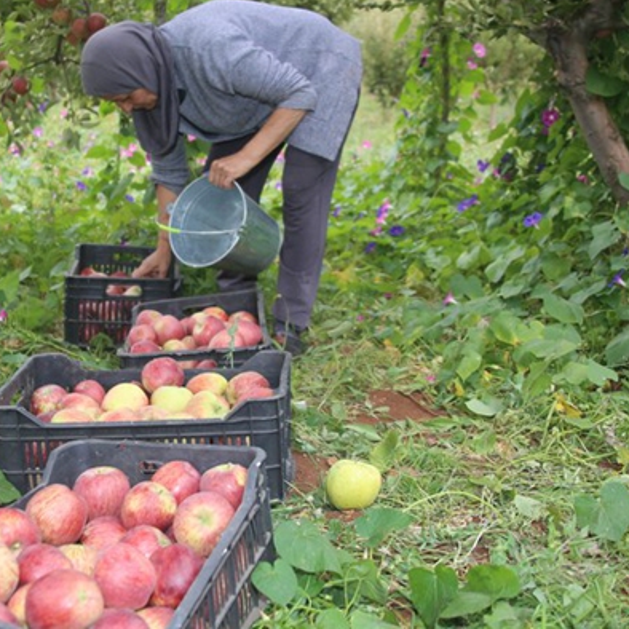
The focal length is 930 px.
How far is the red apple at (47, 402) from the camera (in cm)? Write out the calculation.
Opposite edges: (30, 398), (66, 398)
Actual size ≈ 8.6 cm
Size in the image = 66 - 30 = 36 px
Distance from the camera = focal length × actual size / size in the image = 930 × 8.6 / 36 = 222.2 cm
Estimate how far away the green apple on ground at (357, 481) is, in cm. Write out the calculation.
Opposite edges: (324, 484), (382, 484)
Actual size ≈ 13.3 cm
Size in the image = 382 - 324 = 58 px
Distance from the camera = focal length × actual size / size in the image = 930 × 13.3 / 58 = 213.3 cm
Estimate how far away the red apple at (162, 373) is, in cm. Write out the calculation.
Opposite edges: (140, 381), (182, 368)
Actual size ≈ 11.3 cm
Size in the image = √((182 - 140)² + (381 - 368)²) = 44 px
Distance from the camera = focal length × actual size / size in the image = 930 × 11.3 / 44 = 238.8 cm
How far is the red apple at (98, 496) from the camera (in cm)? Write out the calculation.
Opposite edges: (72, 487), (131, 487)
Actual size ≈ 11.5 cm
Size in the image = 131 - 72 = 59 px
Distance from the camera = focal length × actual size / size in the image = 930 × 11.5 / 59 = 181.3 cm
